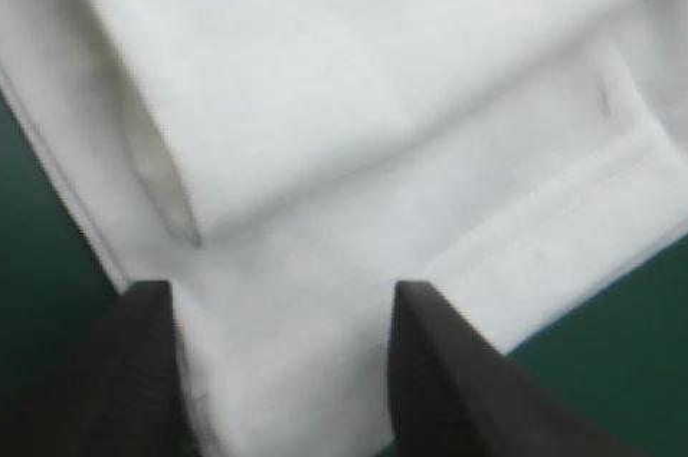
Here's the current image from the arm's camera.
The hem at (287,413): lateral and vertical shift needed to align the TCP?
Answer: You'd go 0.001 metres left and 0.016 metres down.
